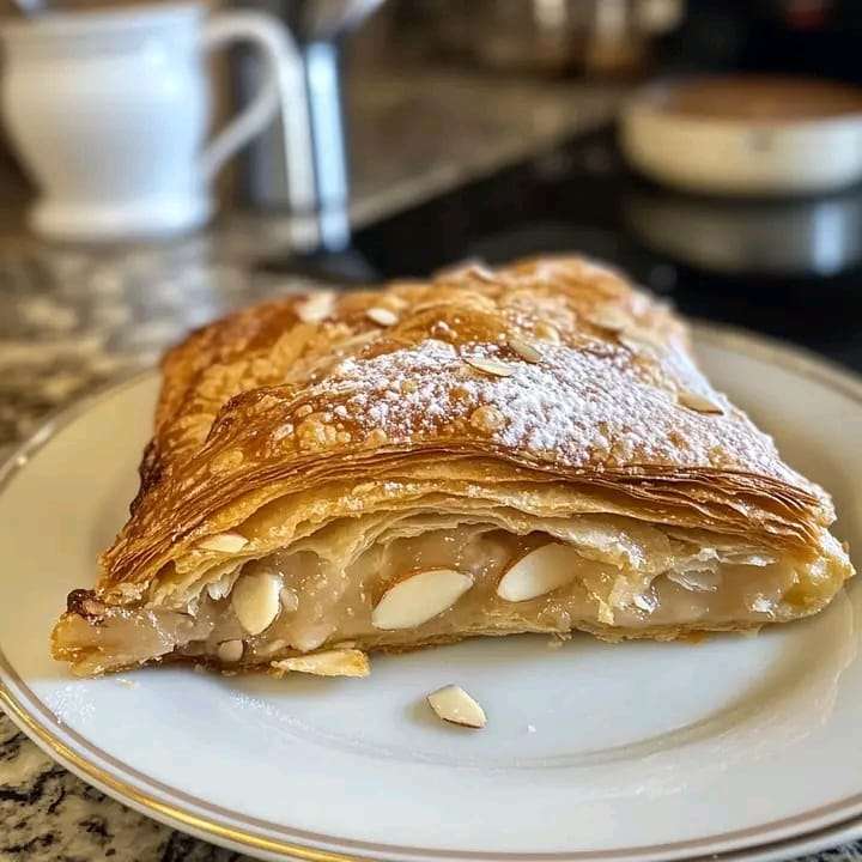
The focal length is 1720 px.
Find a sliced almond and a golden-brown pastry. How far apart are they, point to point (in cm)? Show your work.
Sliced almond: pixel (419, 599), depth ≈ 27.8 cm
Golden-brown pastry: pixel (448, 480), depth ≈ 26.8 cm
Difference across the image ≈ 2.0 cm
Depth difference = 27.8 - 26.8 = 1.0 cm
Total distance = sqrt(difference across the image^2 + depth difference^2) = sqrt(2.0^2 + 1.0^2) = 2.2 cm
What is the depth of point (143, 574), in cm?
26.4
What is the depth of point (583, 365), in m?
0.287
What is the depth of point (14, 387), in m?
0.384
